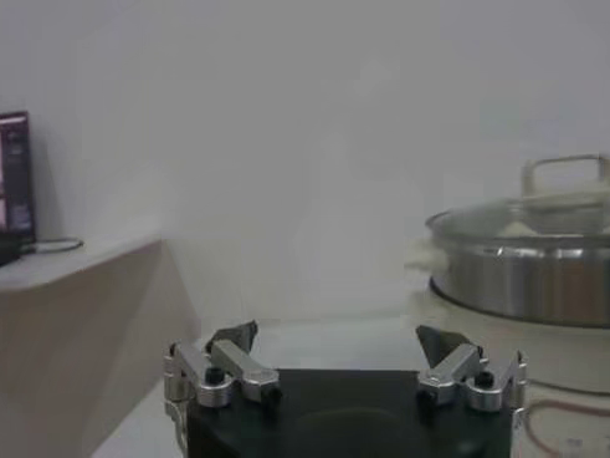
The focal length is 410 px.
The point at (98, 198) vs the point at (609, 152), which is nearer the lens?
point at (609, 152)
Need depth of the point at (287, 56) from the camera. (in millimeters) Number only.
750
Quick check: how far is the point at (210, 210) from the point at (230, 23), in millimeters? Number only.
352
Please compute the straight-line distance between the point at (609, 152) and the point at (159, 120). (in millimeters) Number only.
825
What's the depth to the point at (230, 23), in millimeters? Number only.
757
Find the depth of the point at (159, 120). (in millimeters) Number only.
806
